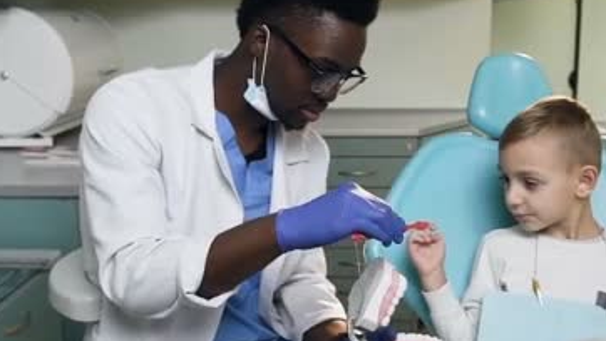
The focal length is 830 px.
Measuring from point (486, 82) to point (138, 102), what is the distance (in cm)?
66

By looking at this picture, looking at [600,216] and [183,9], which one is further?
[183,9]

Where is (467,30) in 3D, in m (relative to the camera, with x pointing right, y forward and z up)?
(0.67, 3.38, 0.57)

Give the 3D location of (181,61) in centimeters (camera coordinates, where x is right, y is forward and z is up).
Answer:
(-50, 346, 45)

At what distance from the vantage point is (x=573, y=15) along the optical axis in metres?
4.52

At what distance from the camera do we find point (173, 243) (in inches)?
46.1

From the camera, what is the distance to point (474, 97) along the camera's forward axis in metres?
1.57

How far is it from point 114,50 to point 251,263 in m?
2.17

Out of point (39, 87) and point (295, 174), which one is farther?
point (39, 87)

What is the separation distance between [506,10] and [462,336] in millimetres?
3531

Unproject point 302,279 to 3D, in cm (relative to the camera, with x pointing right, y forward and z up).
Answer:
(0, 147, -19)

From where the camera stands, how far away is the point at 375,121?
10.1ft

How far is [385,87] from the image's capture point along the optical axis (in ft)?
11.4

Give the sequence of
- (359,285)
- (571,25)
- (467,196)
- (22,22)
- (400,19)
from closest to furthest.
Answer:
(359,285) < (467,196) < (22,22) < (400,19) < (571,25)

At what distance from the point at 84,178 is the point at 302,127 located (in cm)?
37

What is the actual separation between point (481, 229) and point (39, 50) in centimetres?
150

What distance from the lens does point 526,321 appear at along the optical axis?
128 cm

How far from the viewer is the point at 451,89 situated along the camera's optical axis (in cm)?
342

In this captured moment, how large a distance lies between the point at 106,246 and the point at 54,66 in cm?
139

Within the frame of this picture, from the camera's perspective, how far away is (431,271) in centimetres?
136

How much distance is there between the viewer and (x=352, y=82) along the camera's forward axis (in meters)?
1.48

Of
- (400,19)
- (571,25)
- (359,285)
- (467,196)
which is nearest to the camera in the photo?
(359,285)

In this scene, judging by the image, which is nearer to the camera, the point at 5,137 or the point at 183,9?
the point at 5,137
